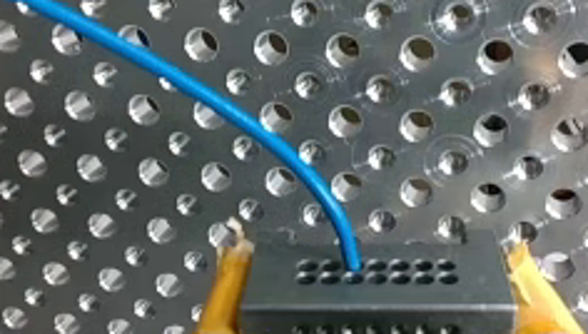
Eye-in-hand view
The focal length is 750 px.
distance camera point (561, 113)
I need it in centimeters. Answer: 18.8 centimeters
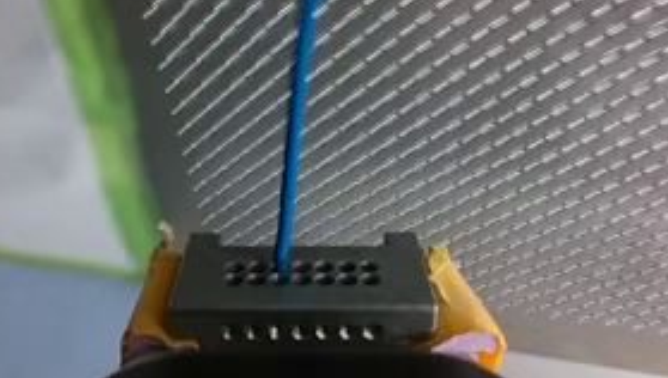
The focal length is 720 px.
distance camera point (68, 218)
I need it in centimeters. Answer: 63.3 centimeters
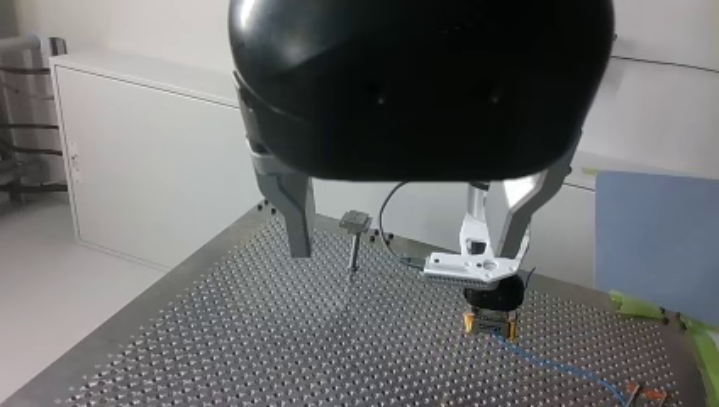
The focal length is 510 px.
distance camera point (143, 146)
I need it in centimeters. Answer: 171.4 centimeters
